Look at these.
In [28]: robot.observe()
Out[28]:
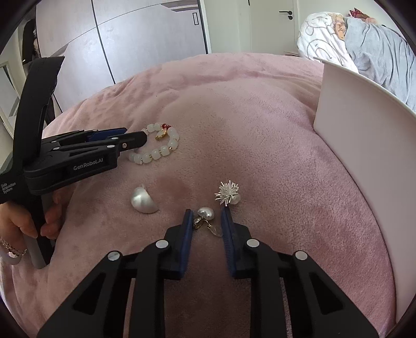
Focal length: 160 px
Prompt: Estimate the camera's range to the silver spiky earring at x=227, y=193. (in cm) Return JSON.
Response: {"value_cm": 11.4}

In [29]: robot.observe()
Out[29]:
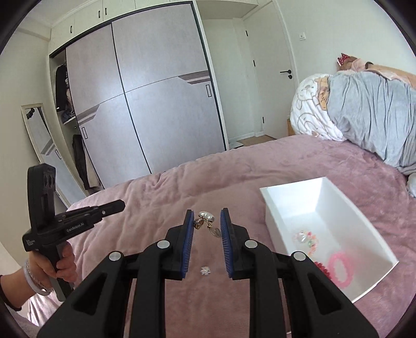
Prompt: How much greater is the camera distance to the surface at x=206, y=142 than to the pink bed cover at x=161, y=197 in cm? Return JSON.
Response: {"value_cm": 127.8}

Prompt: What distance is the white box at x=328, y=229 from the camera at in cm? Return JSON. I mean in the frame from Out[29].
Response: {"value_cm": 28.8}

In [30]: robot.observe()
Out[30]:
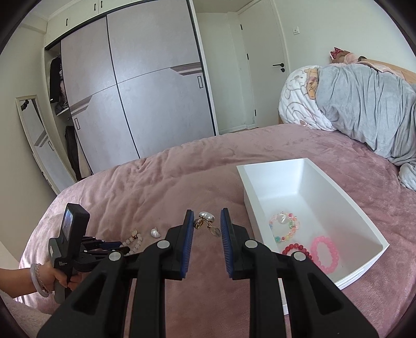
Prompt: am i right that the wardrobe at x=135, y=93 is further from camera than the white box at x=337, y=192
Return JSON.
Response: {"value": true}

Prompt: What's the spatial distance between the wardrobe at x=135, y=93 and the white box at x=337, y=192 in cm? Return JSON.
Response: {"value_cm": 173.2}

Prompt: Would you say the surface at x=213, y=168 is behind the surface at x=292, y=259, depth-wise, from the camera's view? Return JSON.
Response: {"value": true}

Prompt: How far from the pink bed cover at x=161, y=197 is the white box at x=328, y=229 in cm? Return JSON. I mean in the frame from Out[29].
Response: {"value_cm": 49.2}

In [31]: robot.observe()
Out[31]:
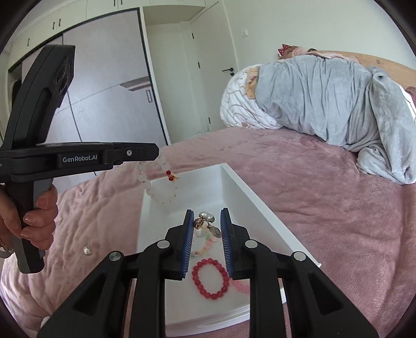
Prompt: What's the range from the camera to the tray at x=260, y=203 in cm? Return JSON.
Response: {"value_cm": 21.9}

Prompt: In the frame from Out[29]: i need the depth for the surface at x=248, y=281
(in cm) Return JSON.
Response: {"value_cm": 23.8}

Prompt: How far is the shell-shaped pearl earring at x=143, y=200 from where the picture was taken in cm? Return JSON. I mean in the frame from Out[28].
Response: {"value_cm": 11.4}

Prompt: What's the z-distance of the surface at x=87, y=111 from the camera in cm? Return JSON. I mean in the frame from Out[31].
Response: {"value_cm": 119.9}

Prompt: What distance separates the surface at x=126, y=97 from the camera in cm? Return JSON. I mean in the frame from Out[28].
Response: {"value_cm": 24.6}

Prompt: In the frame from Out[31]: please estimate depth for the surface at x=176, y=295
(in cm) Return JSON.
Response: {"value_cm": 19.1}

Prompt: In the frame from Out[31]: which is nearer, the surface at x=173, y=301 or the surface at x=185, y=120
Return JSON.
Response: {"value": "surface at x=173, y=301"}

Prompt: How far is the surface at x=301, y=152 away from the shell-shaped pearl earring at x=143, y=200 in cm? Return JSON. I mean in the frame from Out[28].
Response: {"value_cm": 14.8}

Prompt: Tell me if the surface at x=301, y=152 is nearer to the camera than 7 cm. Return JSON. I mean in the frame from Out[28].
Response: {"value": false}

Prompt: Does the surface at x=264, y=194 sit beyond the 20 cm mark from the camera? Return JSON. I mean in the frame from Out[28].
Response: {"value": false}

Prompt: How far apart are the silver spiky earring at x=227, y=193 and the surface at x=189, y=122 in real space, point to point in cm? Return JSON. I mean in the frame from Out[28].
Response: {"value_cm": 10.1}

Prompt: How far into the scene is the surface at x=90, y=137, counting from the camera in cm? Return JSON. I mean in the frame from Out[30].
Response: {"value_cm": 140.6}

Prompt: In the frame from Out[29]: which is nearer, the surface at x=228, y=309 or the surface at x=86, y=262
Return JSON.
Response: {"value": "surface at x=228, y=309"}

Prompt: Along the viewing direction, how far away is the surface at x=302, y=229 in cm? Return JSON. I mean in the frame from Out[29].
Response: {"value_cm": 31.7}

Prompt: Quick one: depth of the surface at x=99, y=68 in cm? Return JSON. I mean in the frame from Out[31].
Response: {"value_cm": 108.3}

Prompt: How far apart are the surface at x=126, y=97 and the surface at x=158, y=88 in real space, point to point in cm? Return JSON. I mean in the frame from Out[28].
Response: {"value_cm": 6.6}

